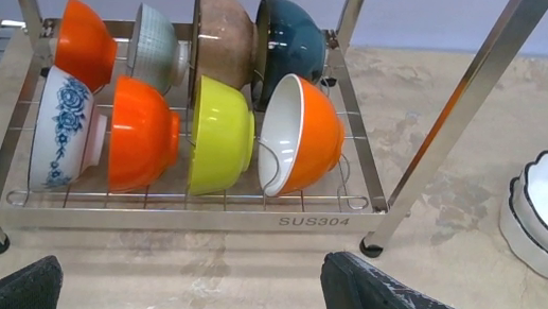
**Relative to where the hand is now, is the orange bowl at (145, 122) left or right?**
Left.

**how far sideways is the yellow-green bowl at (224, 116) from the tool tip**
Right: 0.9 centimeters.

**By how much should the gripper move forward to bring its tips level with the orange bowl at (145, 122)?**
22.3 centimeters.

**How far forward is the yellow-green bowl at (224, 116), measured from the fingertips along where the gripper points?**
22.3 centimeters.

